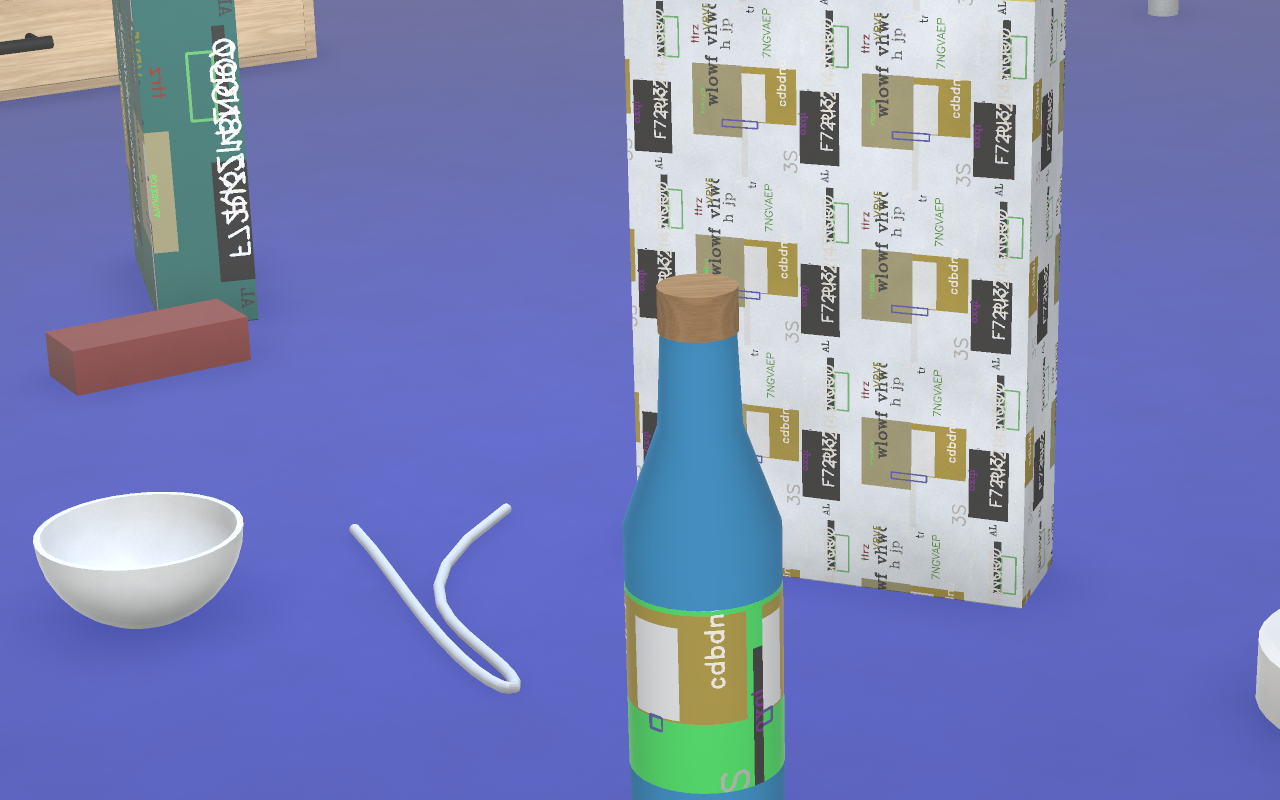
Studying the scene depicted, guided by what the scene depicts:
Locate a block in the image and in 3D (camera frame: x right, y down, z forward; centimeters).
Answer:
(147, 346), at (-29.2, -3.2, 162.3)

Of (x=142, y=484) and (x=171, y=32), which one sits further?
(x=171, y=32)

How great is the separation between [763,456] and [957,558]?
0.104m

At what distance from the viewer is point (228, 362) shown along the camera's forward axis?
165.4 cm

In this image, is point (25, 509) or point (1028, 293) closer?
point (1028, 293)

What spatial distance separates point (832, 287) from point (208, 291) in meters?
0.581

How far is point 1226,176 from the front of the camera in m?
2.001

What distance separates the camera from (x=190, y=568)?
1260mm

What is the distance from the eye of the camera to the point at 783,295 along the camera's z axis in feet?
4.192

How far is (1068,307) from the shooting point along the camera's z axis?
1.716m

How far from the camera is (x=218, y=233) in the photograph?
171.2cm

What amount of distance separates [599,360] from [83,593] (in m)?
0.462

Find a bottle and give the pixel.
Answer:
(703, 572)

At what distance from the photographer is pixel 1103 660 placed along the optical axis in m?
1.227

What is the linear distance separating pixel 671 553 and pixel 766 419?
0.307 meters

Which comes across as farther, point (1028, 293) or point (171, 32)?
point (171, 32)

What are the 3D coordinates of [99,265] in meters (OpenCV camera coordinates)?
(-0.368, -0.091, 1.862)

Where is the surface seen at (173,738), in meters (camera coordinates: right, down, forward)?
(-0.201, 0.146, 1.178)

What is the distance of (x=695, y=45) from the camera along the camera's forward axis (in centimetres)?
125.5
